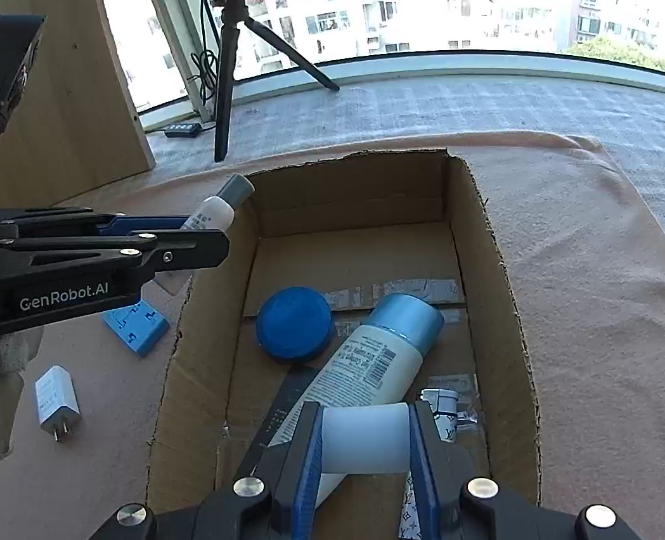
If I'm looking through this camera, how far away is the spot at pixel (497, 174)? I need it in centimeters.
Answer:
32.6 centimeters
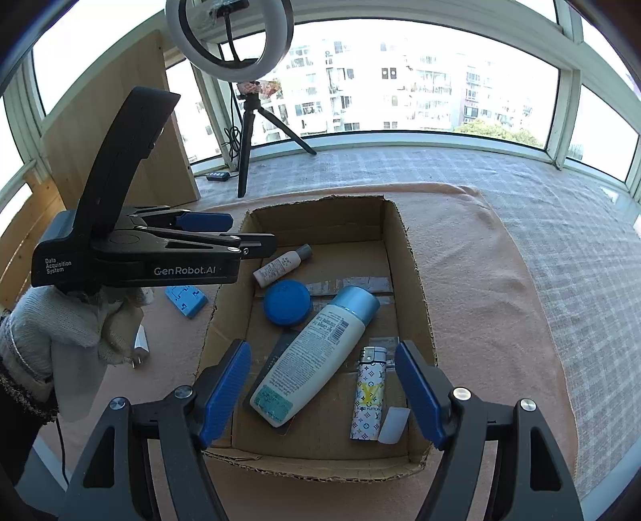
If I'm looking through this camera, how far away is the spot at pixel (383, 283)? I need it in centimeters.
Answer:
25.8 centimeters
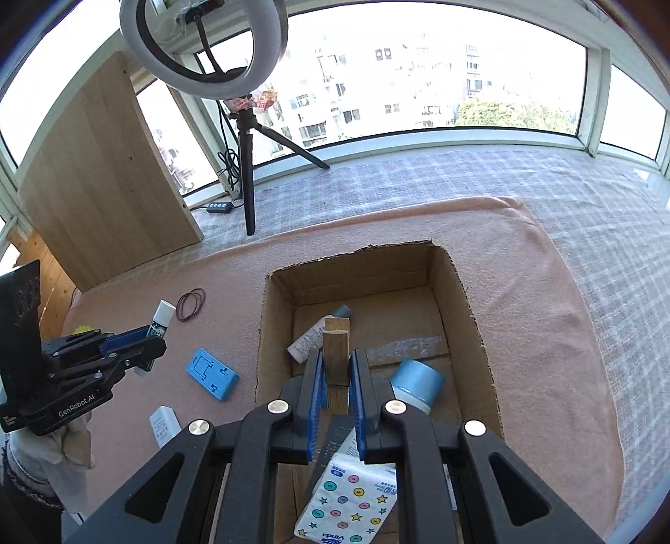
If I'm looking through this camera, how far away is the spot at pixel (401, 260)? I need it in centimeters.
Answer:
24.0 centimeters
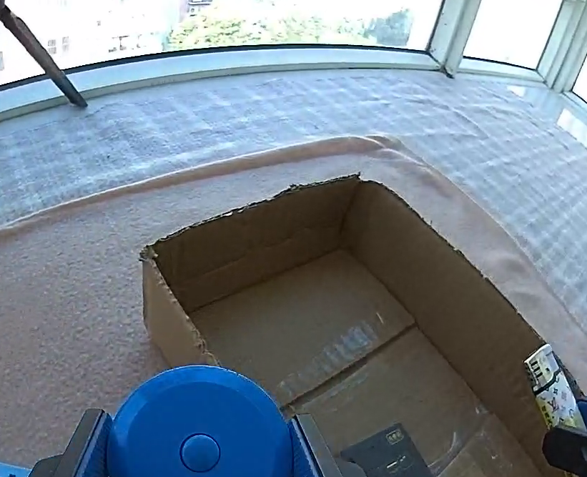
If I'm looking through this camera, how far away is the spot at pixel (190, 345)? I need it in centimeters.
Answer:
17.5 centimeters
